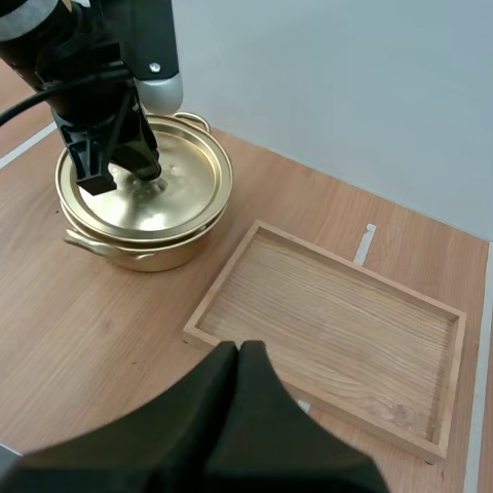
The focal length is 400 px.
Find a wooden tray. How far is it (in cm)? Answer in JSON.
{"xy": [362, 346], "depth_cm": 41.0}
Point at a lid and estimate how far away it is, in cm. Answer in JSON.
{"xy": [163, 210], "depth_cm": 38.9}
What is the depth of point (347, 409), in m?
0.356
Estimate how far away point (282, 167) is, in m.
0.561
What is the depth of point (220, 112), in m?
0.564
